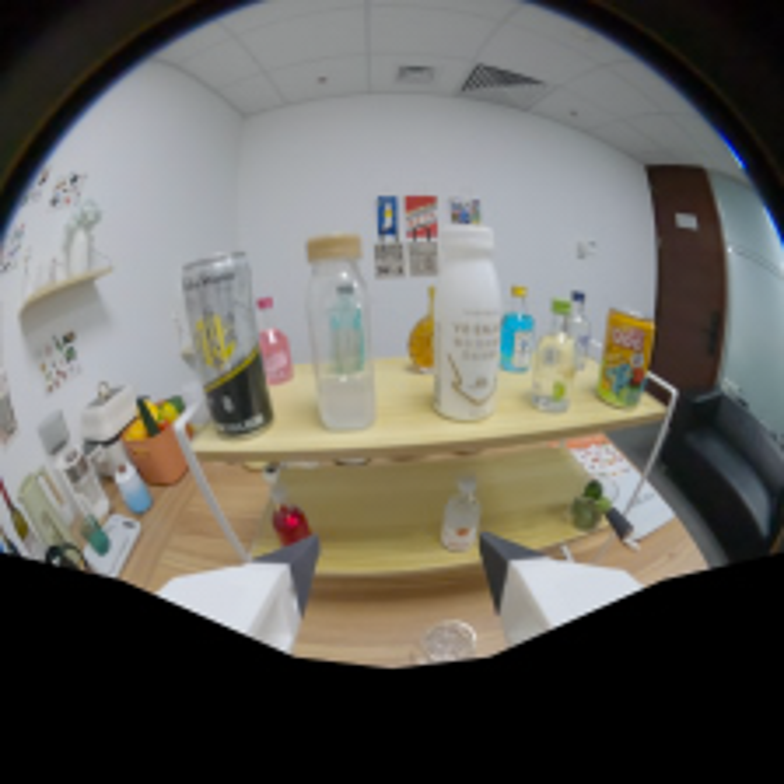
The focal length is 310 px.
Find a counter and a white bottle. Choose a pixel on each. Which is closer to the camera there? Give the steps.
Counter: pixel (194, 509), depth ≈ 55.5 cm
White bottle: pixel (467, 323), depth ≈ 20.7 cm
Comparison: 20.7 < 55.5
Closer to the camera: white bottle
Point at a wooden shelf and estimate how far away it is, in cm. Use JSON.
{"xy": [393, 432], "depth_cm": 23.2}
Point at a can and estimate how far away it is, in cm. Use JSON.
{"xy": [225, 344], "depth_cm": 19.4}
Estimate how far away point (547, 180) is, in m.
1.607
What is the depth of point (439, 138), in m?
1.491
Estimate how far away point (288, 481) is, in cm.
43.4
